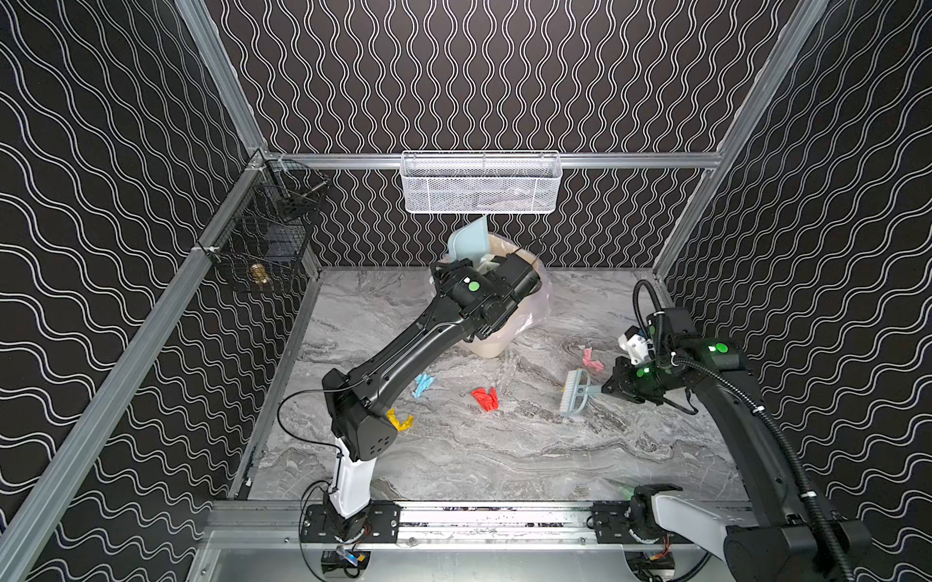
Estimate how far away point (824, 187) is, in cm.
67.1
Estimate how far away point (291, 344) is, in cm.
109.9
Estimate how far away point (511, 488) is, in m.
0.807
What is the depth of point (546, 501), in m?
0.795
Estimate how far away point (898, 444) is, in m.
0.547
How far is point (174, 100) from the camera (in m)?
0.668
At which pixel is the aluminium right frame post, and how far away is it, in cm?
(796, 32), 72.2 cm
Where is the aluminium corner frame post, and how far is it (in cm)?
(210, 40), 73.3 cm
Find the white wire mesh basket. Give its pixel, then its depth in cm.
(498, 182), 103.9 cm
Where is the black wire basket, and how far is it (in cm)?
(261, 238), 94.1 cm
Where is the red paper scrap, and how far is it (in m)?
(488, 400), 0.911 m
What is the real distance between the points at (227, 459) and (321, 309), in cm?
46.9
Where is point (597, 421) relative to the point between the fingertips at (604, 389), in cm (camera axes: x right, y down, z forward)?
3.9, 11.3, 14.8
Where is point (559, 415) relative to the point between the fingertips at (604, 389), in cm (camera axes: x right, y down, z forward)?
-5.2, 10.1, 15.6
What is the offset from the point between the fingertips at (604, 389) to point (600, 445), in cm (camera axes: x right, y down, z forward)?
3.4, 16.0, 11.6
